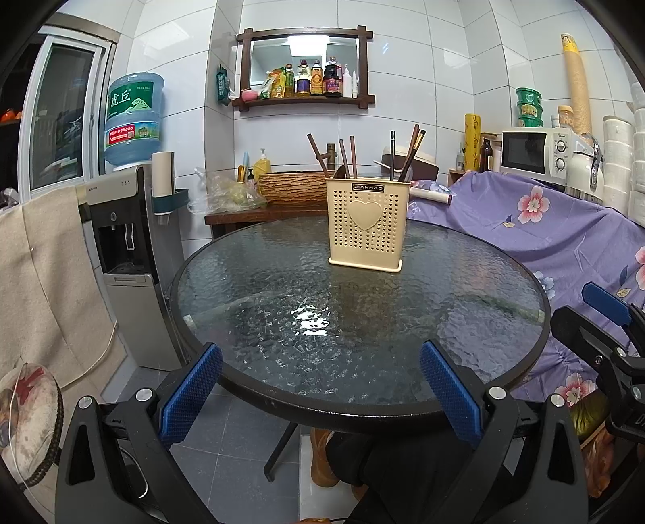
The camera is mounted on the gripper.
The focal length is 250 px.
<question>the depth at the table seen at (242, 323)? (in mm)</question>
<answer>294 millimetres.</answer>
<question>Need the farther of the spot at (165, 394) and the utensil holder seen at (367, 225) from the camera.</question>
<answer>The utensil holder seen at (367, 225).</answer>
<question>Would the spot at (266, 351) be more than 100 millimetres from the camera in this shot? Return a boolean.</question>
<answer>True</answer>
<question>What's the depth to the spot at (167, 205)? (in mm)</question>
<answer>759 millimetres.</answer>
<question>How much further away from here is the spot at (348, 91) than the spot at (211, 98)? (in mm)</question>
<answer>231 millimetres.</answer>
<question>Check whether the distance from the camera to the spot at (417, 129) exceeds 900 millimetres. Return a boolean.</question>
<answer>False</answer>
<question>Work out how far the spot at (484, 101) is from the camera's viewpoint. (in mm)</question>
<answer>989 millimetres.</answer>
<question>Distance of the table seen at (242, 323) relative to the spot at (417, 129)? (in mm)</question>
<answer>427 millimetres.</answer>
